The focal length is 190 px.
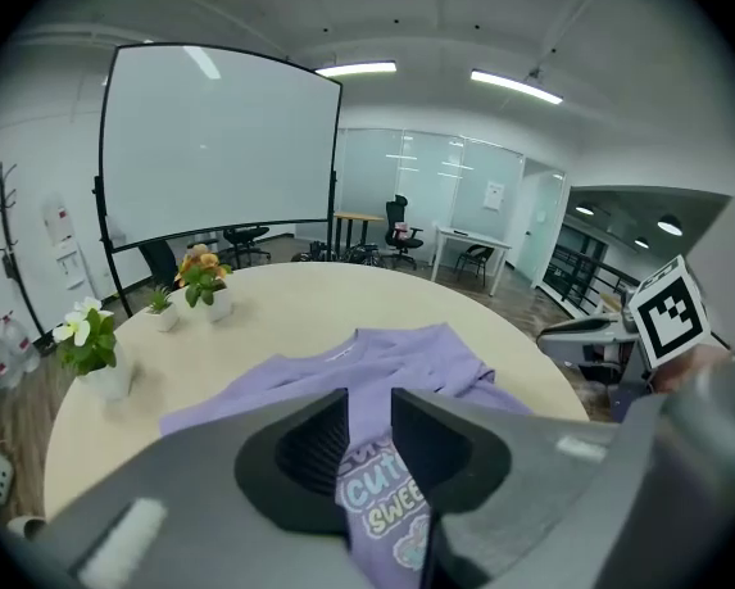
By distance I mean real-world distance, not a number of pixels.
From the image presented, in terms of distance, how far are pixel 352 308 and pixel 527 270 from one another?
4720 millimetres

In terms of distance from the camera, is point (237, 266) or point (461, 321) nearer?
point (461, 321)

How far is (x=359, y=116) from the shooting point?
286.8cm

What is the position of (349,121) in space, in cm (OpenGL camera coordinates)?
(-33.7, 329.6, -294.7)

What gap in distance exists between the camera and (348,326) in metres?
0.390

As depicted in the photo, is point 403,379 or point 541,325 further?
point 541,325

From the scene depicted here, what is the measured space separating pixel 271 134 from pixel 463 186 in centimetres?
331.5

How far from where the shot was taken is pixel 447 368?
11.06 inches

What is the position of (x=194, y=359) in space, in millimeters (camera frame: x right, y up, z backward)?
(-285, -108, -247)

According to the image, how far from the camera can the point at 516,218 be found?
11.416ft

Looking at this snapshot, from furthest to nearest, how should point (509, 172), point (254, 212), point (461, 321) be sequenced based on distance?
point (509, 172) > point (254, 212) > point (461, 321)

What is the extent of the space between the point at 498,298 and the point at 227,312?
3.063 meters

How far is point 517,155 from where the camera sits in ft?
8.034

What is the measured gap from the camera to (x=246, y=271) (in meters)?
0.579

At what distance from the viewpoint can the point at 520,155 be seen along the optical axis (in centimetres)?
243.1

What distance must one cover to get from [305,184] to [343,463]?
1.217 metres

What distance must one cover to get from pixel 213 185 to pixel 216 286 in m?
0.720

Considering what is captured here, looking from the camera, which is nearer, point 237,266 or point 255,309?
point 255,309

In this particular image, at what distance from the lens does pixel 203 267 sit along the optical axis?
0.289 metres

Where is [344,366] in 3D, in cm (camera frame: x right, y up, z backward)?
(-3.5, -10.8, -28.0)

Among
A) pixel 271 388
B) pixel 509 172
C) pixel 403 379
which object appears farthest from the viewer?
pixel 509 172

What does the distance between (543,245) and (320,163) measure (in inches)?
172.04

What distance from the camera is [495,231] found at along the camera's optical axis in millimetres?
3108
